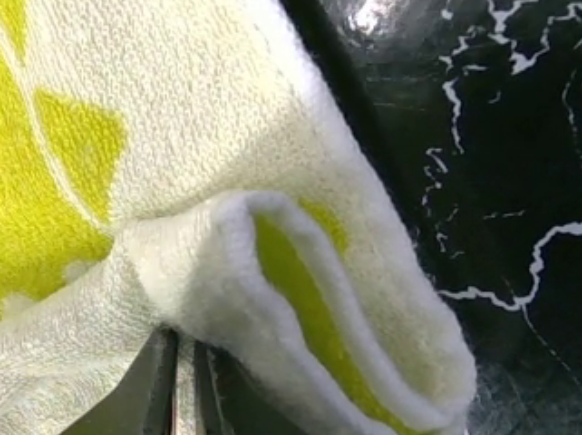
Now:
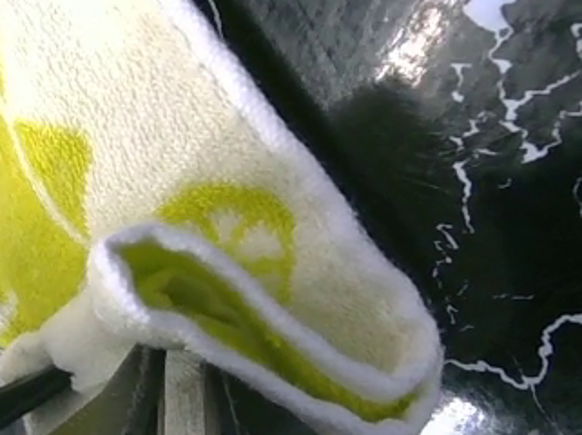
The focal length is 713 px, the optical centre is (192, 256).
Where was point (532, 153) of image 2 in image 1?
[521, 63]
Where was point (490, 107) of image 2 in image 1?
[479, 22]
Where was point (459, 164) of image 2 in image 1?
[448, 83]
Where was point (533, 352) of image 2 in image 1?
[524, 270]
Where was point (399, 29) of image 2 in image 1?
out of view
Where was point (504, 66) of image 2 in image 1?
out of view
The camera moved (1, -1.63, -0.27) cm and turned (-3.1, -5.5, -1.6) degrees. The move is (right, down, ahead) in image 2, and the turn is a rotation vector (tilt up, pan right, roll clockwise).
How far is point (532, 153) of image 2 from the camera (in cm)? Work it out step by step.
Same point in image 1: (521, 63)
Lens distortion: small
Without the rotation = (521, 63) rotated by (3.1, 5.5, 1.6) degrees = (621, 21)
Shift in y = 21 - 153 = -132 px
Pixels from centre = 21 - 256 = -235 px
Depth = (focal length * move down - pixels from centre * move ahead) / shift = (713 * (-1.63) - (-235) * (-0.27)) / (-132) = (-1162.19 - 63.45) / (-132) = -1225.64 / (-132) = 9.3 cm
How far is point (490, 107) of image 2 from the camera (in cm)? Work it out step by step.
Same point in image 1: (479, 22)
Lens distortion: small
Without the rotation = (479, 22) rotated by (3.1, 5.5, 1.6) degrees = (576, -24)
Shift in y = -24 - 107 = -131 px
Pixels from centre = -24 - 256 = -280 px
Depth = (focal length * move down - pixels from centre * move ahead) / shift = (713 * (-1.63) - (-280) * (-0.27)) / (-131) = (-1162.19 - 75.6) / (-131) = -1237.79 / (-131) = 9.4 cm
